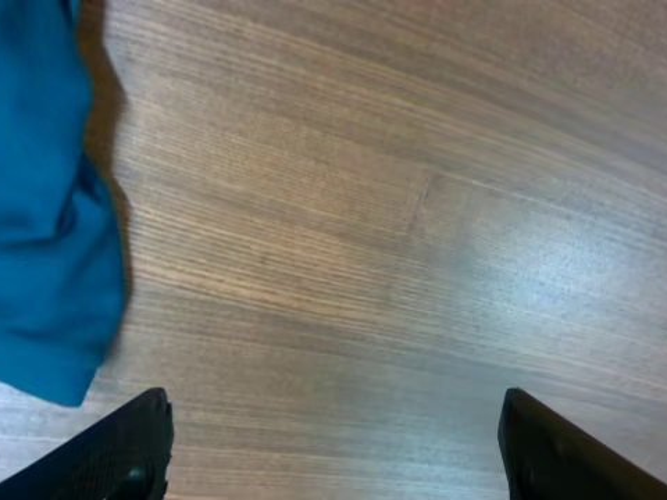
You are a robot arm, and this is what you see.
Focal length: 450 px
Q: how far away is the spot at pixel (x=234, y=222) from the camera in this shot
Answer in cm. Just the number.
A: 23.4
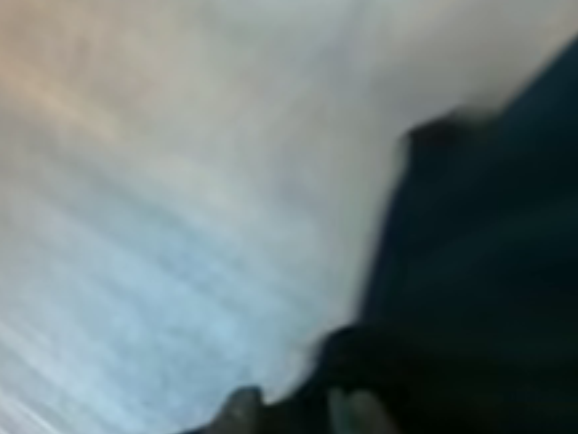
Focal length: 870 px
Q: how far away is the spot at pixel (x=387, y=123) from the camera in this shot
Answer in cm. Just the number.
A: 19.4
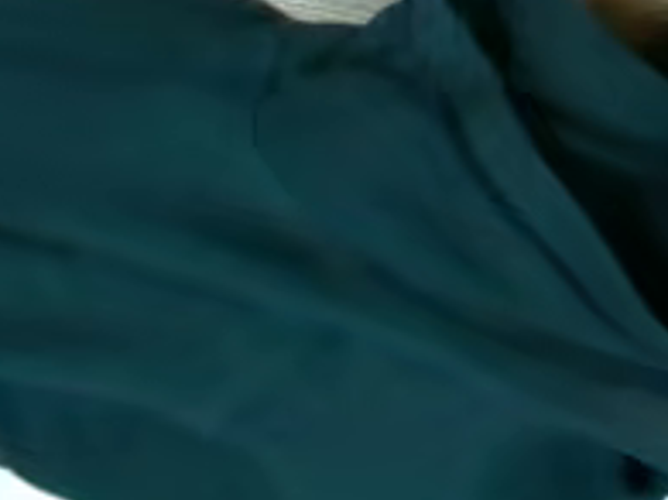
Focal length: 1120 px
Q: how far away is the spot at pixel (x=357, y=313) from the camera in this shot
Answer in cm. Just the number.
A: 32.2
